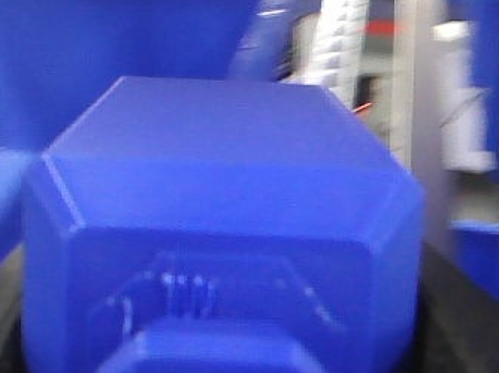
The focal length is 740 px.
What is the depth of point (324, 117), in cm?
11.9
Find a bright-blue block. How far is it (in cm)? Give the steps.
Position in the image: (203, 205)
Edges: (27, 273), (416, 273)
Span in pixels = 416 - 27 = 389 px
Physical span ≈ 4.7 cm
Depth = focal length · physical span / span in pixels = 740 · 4.7 / 389 = 8.9 cm
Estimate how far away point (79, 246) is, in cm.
8.0
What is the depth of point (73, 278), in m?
0.081
